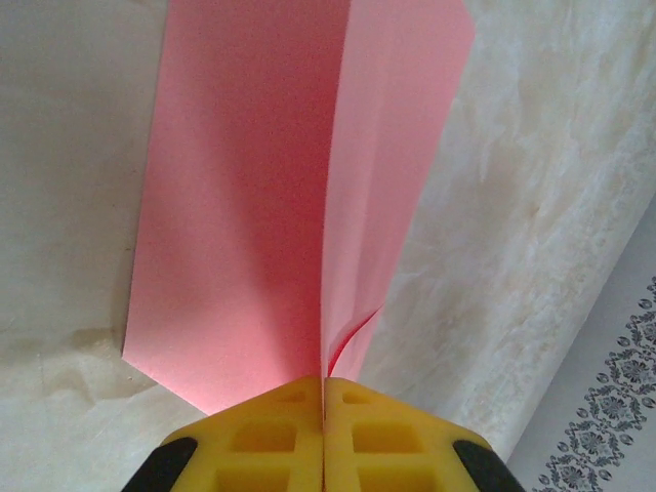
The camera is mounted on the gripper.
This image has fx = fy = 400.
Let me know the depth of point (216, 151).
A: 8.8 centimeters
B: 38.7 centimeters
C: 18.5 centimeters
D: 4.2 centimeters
A
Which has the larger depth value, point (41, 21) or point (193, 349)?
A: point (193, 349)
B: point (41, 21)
A
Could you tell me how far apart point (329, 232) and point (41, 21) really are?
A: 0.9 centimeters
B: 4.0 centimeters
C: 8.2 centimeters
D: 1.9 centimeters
C
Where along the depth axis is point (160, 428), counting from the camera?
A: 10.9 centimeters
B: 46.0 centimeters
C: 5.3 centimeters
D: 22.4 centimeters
A
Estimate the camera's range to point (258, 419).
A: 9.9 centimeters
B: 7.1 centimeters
B
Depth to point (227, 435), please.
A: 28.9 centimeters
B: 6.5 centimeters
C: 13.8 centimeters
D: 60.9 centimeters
B
